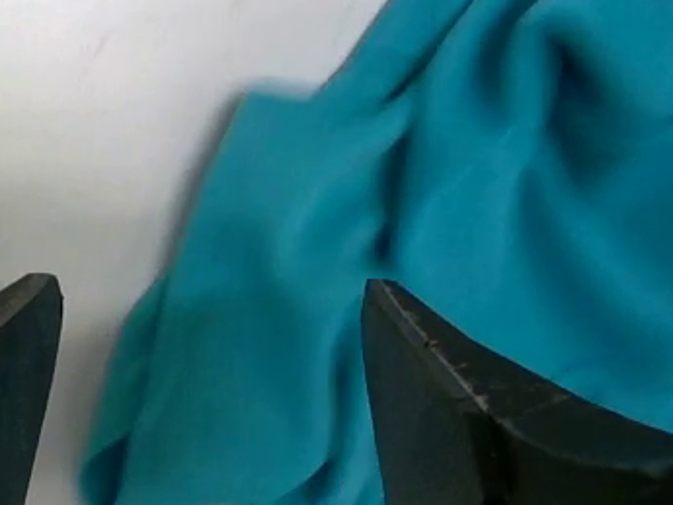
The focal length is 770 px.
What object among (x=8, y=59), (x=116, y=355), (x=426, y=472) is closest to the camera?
(x=426, y=472)

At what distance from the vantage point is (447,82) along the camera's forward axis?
8.69 inches

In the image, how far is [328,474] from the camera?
9.17 inches

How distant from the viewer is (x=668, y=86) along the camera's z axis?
0.239 metres

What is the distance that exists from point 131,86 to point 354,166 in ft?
0.207

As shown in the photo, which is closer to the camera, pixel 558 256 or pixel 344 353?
pixel 344 353

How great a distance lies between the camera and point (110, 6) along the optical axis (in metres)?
0.179

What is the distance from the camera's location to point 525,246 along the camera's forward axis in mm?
265

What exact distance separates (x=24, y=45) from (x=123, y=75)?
2.5cm

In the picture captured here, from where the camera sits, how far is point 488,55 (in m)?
0.227

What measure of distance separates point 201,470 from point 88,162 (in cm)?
8.6

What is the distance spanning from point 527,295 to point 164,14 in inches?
6.20

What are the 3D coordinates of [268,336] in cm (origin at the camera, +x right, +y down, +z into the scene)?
(-1.8, 2.2, 20.4)

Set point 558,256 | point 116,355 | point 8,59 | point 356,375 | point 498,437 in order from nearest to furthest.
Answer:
point 498,437, point 8,59, point 116,355, point 356,375, point 558,256

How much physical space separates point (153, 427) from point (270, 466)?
0.034m

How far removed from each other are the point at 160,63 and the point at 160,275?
2.25 inches

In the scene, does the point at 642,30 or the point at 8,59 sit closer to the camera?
the point at 8,59

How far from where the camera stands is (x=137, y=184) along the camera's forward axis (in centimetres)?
19.5

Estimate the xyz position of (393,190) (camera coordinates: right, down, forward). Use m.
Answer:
(0.016, -0.018, 0.226)

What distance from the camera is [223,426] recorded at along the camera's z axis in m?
0.203

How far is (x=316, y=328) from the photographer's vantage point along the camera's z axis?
20.5 cm

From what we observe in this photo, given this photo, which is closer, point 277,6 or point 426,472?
point 426,472

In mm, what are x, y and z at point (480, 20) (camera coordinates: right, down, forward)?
(40, -66, 220)
